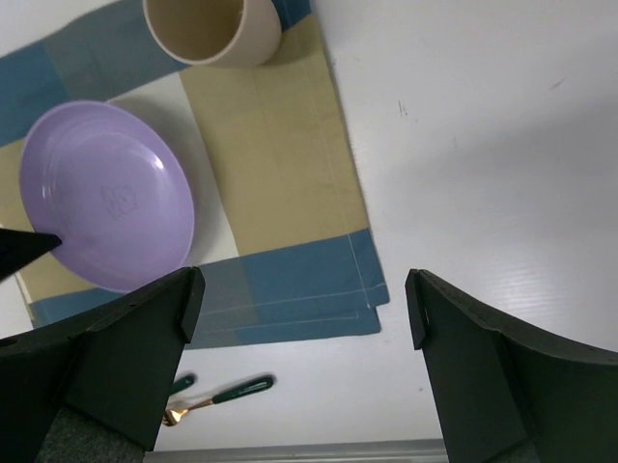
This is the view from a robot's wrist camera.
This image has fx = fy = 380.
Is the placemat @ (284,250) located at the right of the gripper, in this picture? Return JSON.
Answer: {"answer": false}
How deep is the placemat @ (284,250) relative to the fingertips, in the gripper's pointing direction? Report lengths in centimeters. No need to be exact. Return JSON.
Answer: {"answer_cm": 15}
